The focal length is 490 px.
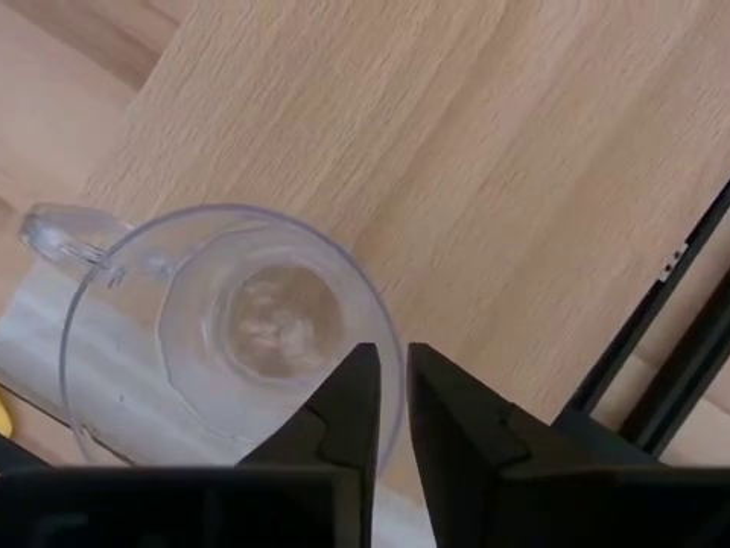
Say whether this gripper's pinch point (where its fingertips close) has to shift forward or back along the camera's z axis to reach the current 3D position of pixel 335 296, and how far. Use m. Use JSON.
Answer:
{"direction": "forward", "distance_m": 0.075}

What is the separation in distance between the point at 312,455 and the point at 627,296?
0.166 m

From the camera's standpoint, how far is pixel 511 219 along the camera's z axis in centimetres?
18.4

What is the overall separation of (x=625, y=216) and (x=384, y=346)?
0.102 meters

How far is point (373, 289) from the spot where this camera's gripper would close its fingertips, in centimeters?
7.7

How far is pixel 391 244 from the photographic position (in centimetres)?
18.4

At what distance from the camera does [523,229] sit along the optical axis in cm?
18.5

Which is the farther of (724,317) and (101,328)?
(724,317)

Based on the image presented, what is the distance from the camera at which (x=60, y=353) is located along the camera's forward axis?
0.183 metres

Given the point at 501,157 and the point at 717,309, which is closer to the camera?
the point at 501,157

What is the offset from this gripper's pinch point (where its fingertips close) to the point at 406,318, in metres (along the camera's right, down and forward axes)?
(0.008, -0.003, 0.077)

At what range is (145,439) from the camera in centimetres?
18.6

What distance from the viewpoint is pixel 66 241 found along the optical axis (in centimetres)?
18.0

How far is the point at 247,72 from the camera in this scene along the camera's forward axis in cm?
17.4

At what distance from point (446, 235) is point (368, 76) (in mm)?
64

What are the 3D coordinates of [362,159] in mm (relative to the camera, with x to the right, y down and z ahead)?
(-1, -42, 181)

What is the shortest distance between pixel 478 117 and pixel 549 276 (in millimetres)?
64

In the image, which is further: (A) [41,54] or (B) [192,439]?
(A) [41,54]

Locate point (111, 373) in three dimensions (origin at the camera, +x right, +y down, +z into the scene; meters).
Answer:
(-0.097, 0.038, 0.184)

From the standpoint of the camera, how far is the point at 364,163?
0.595ft

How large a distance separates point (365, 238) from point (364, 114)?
45 millimetres

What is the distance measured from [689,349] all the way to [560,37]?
0.248 metres

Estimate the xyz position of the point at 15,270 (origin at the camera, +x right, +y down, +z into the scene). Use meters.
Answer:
(-0.237, -0.003, 0.326)

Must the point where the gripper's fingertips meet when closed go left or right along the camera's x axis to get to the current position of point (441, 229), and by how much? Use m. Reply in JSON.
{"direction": "right", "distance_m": 0.021}

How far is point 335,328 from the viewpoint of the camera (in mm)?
184
